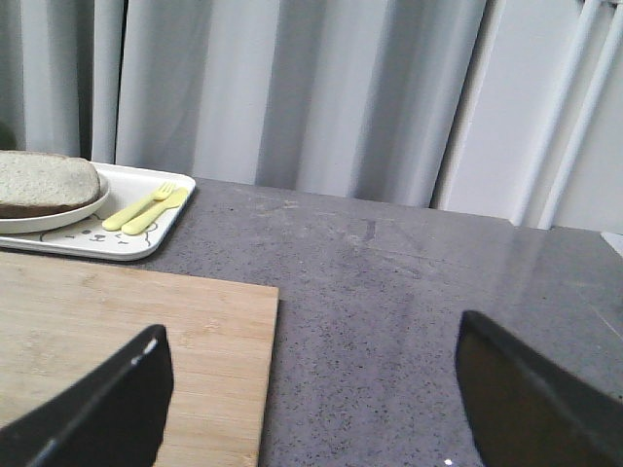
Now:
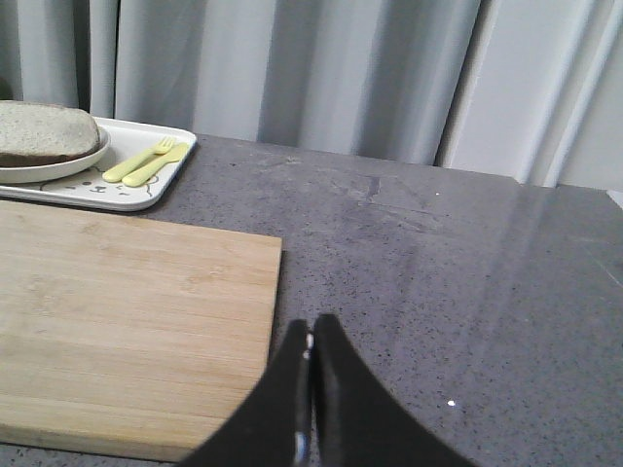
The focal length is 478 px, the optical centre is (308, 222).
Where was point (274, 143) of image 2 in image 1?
[273, 186]
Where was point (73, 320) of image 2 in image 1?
[69, 379]
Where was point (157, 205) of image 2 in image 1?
[155, 254]
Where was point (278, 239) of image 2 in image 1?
[275, 289]
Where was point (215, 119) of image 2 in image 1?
[214, 163]
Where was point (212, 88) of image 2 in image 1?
[212, 133]
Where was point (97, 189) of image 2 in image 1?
[97, 238]
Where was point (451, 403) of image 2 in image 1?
[448, 462]
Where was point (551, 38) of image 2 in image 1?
[540, 86]
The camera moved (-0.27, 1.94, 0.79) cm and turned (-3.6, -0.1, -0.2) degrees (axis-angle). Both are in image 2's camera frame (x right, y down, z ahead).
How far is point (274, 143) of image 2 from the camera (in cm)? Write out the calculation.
In image 1: (273, 186)
Lens distortion: small
With the camera's turn undone = (273, 186) rotated by (3.6, 0.1, 0.2) degrees = (274, 155)
Shift in y = 155 - 143 = 12 px
Pixels from centre = 155 - 222 = -67 px
Depth = (focal length * move down - pixels from centre * move ahead) / shift = (478 * 1.94 - (-67) * 0.79) / 12 = (927.32 - (-52.93)) / 12 = 980.25 / 12 = 81.7 cm
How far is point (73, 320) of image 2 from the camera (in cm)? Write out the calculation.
In image 1: (69, 379)
Lens distortion: small
With the camera's turn undone = (69, 379) rotated by (3.6, 0.1, 0.2) degrees = (74, 345)
Shift in y = 345 - 320 = 25 px
Pixels from centre = 345 - 222 = 123 px
Depth = (focal length * move down - pixels from centre * move ahead) / shift = (478 * 1.94 - 123 * 0.79) / 25 = (927.32 - 97.17) / 25 = 830.15 / 25 = 33.2 cm
